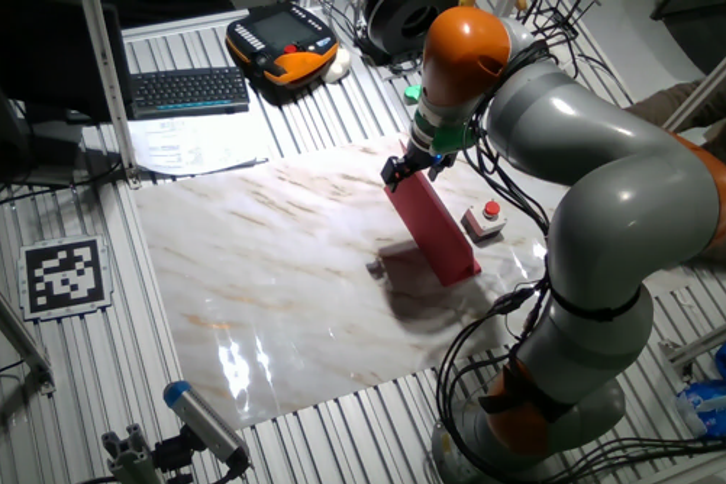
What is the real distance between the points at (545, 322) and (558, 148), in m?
0.238
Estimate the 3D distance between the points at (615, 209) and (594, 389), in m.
0.303
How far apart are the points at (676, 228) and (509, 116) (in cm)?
26.1
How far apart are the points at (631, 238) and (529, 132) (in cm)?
20.8
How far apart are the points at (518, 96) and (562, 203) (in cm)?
18.8
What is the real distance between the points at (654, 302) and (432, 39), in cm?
48.7
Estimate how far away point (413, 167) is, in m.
1.258
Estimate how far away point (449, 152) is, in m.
1.275
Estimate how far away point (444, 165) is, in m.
1.310
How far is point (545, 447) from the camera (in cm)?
95.8
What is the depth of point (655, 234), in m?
0.700
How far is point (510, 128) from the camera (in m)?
0.866
